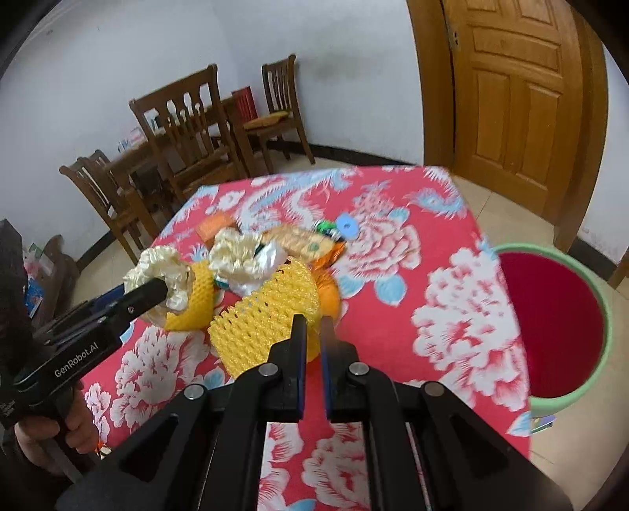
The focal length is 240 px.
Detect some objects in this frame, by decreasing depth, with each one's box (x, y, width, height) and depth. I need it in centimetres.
1. wooden chair: [244, 54, 71, 120], 146.6 cm
2. wooden dining table: [105, 96, 162, 143], 88.7 cm
3. wooden chair: [129, 64, 118, 139], 79.5 cm
4. blue round lid: [335, 213, 24, 27], 31.0 cm
5. orange box: [195, 213, 43, 36], 26.8 cm
6. snack wrapper: [262, 224, 82, 45], 26.6 cm
7. snack wrapper: [208, 228, 79, 68], 22.1 cm
8. snack wrapper: [123, 246, 72, 81], 16.0 cm

